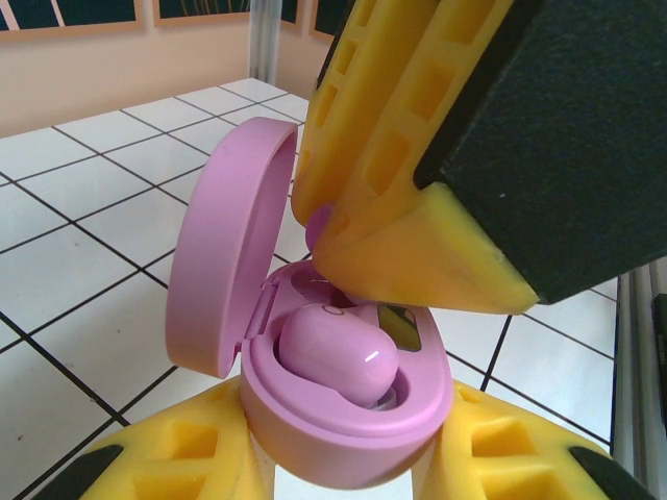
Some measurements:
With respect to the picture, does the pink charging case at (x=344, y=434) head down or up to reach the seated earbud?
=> Up
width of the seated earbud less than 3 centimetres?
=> Yep
